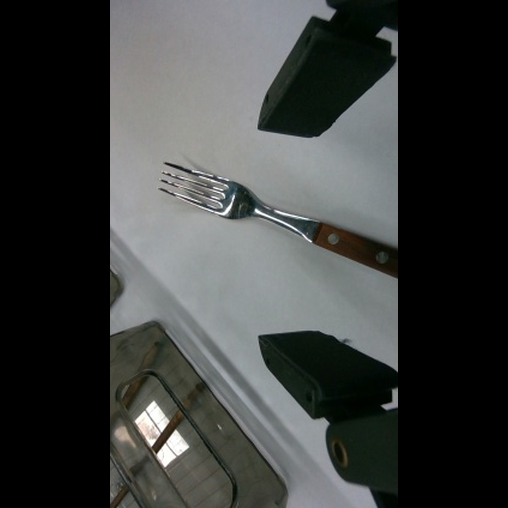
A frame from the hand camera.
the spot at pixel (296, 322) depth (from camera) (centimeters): 16.1
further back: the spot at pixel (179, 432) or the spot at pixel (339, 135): spot at pixel (179, 432)
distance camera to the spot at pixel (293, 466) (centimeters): 16.6
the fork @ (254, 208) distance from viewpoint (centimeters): 16.3
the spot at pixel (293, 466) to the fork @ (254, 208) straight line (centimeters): 16.8
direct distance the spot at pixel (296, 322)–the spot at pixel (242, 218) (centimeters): 7.4
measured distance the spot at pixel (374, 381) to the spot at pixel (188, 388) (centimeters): 13.8
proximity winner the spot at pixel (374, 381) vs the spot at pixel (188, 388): spot at pixel (374, 381)
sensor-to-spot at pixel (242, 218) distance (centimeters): 17.0
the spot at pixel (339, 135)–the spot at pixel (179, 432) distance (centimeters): 22.8
